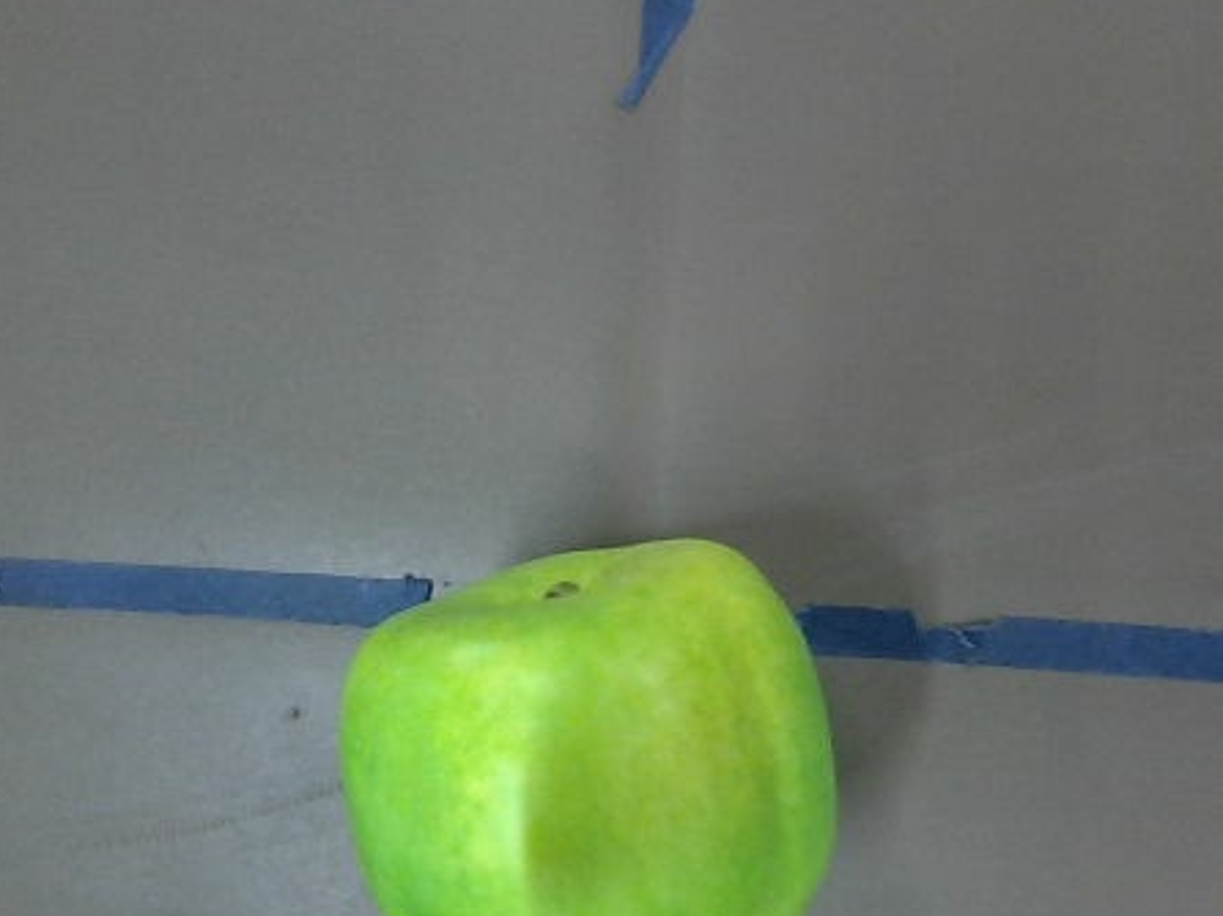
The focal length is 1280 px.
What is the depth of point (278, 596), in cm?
26.0
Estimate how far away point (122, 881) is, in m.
0.268
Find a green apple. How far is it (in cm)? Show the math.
Position in the image: (590, 788)
Opposite edges: (360, 846), (825, 730)
Size in the image = sqrt((825 - 360)^2 + (846 - 730)^2) = 479 px
True size ≈ 7.4 cm
Distance = focal length * true size / size in the image = 1280 * 7.4 / 479 = 19.8 cm
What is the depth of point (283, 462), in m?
0.258
